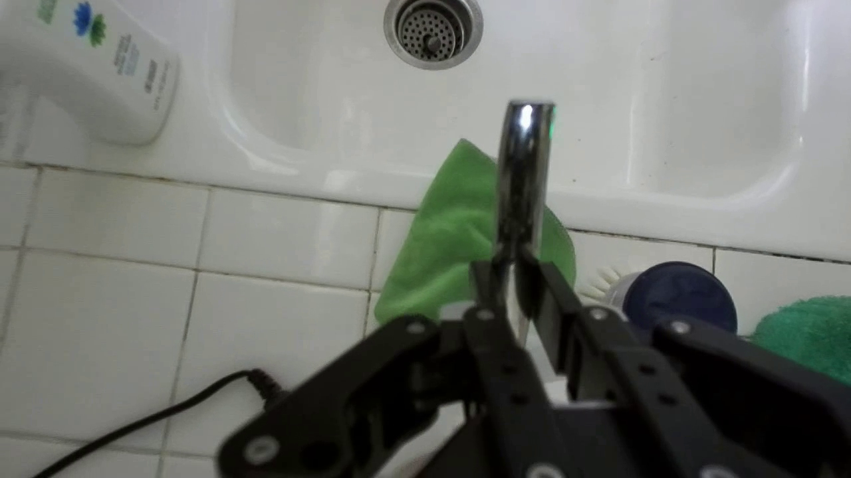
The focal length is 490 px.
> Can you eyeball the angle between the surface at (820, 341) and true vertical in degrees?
About 88°
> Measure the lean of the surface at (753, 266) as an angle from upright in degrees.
About 90°
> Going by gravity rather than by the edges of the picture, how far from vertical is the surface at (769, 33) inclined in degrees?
About 9°
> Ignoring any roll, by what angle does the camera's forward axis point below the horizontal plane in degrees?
About 82°
